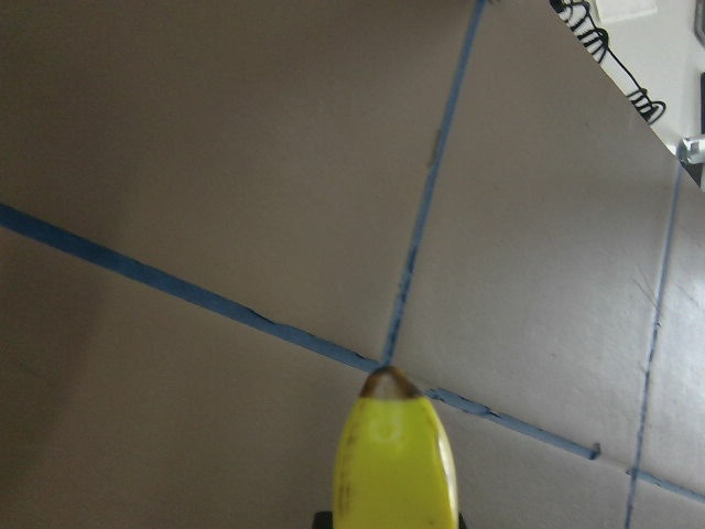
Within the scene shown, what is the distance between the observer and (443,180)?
417mm

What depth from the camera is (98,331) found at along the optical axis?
26.6cm

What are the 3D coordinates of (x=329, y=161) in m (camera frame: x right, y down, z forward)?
(-0.016, -0.073, 0.353)

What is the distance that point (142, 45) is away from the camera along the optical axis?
11.17 inches

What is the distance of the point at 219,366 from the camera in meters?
0.302

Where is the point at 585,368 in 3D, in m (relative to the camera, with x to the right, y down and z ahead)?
(0.238, 0.104, 0.525)

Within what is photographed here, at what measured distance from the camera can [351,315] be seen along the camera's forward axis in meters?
0.359

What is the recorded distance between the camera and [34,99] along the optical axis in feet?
0.829

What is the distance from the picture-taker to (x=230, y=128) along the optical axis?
31.2 cm

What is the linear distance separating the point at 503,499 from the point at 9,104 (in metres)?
0.453

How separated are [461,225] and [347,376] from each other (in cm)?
16.2

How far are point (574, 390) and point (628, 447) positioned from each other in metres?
0.127

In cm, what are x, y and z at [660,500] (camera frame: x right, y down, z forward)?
(36.5, 27.7, 60.4)

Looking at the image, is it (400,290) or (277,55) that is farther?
(400,290)

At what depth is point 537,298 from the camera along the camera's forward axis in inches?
19.02

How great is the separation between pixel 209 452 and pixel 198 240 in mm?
123

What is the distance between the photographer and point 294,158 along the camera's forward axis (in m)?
0.337

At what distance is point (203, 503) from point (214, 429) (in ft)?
0.135

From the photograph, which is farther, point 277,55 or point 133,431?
point 277,55

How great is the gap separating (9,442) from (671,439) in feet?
2.262

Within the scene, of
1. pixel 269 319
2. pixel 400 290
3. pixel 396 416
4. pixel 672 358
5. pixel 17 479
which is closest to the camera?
pixel 396 416

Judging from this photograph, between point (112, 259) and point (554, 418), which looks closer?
point (112, 259)

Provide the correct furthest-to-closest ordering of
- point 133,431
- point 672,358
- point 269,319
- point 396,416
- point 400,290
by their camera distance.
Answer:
point 672,358 > point 400,290 > point 269,319 > point 133,431 > point 396,416
